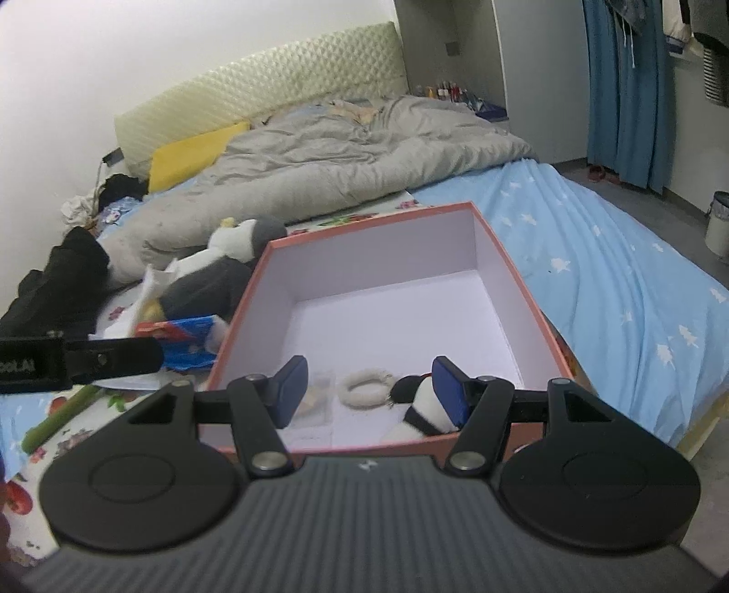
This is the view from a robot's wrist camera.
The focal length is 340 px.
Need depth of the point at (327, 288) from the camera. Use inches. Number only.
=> 21.0
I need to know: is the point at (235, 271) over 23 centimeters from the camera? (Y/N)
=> Y
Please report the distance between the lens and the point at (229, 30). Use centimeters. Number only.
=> 143.9
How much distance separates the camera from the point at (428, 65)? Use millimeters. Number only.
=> 1739
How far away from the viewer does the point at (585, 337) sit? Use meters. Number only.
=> 0.354
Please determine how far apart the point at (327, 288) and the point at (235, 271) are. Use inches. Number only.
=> 6.3
